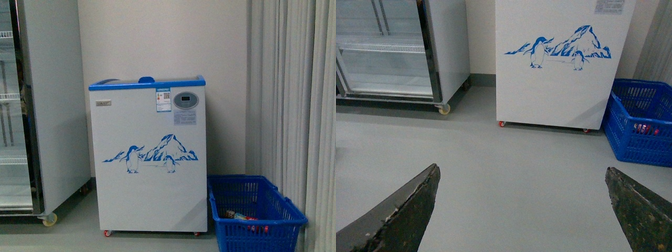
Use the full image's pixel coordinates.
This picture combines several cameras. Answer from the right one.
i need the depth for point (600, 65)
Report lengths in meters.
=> 0.813 meters
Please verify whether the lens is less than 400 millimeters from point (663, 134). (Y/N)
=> N
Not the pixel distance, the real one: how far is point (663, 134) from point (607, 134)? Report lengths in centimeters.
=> 20.3 centimeters
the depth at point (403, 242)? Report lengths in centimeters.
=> 7.1 centimeters
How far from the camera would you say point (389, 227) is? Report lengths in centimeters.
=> 6.3 centimeters
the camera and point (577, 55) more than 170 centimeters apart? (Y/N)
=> N
